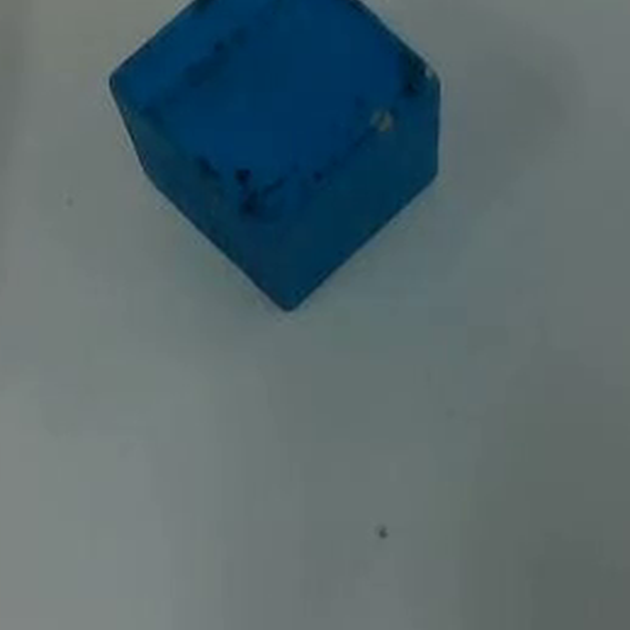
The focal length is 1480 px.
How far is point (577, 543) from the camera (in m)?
0.33
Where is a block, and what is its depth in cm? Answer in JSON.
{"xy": [276, 115], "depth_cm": 30.3}
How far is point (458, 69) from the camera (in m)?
0.36
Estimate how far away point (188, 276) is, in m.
0.35
